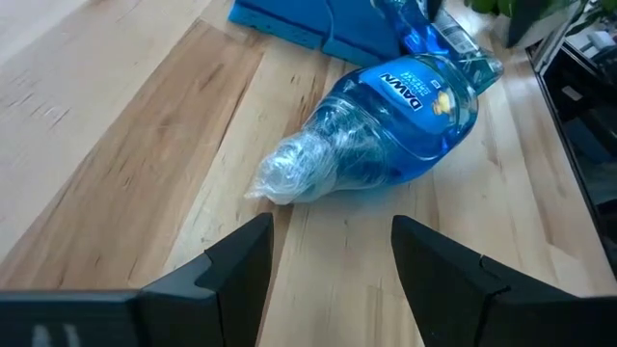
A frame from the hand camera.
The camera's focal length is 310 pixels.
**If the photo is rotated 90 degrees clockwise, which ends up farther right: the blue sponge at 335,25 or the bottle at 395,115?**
the blue sponge

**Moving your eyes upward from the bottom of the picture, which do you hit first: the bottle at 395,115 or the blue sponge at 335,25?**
the bottle

